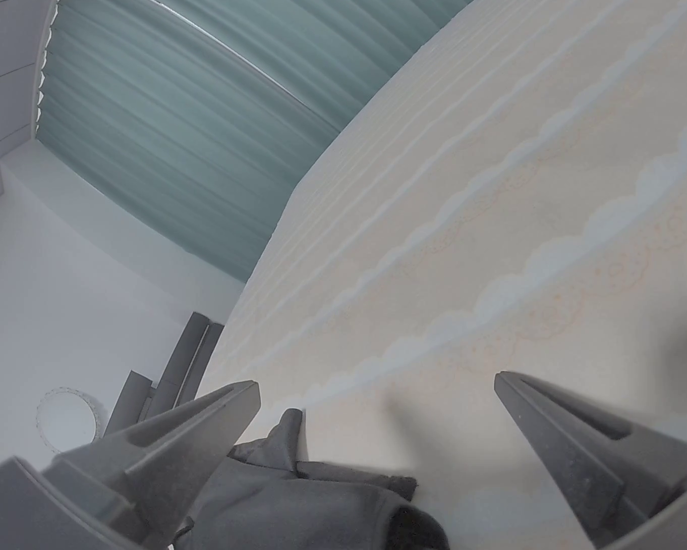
Question: Compute the depth of pixel (x=310, y=185) in camera coordinates. Report lengths in centimeters. Answer in JSON.
Answer: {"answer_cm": 82.4}

Question: What's the camera's distance to pixel (x=259, y=45)? Report lengths in centimeters. Answer in JSON.
Answer: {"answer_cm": 105.4}

Question: Which is farther away in this picture, pixel (x=155, y=374) or pixel (x=566, y=302)? Answer in JSON.
Answer: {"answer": "pixel (x=155, y=374)"}

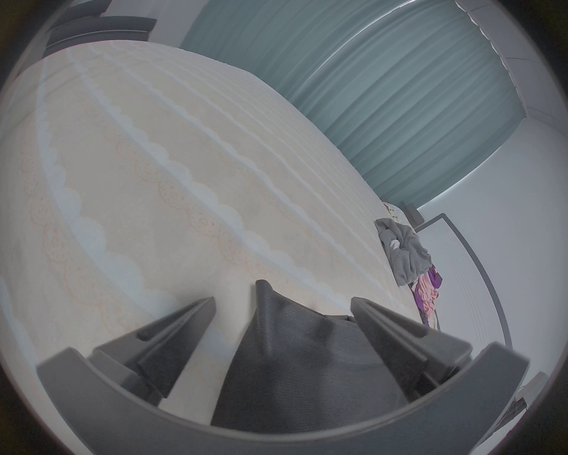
Question: Compute the depth of pixel (x=403, y=191) in camera coordinates. Report lengths in centimeters. Answer in JSON.
Answer: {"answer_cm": 132.1}

Question: What's the camera's distance to pixel (x=214, y=103)? Report lengths in centimeters. Answer in JSON.
Answer: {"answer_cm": 19.7}

Question: Which is farther away in this picture, pixel (x=235, y=236) or pixel (x=331, y=171)? Answer in JSON.
Answer: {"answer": "pixel (x=331, y=171)"}

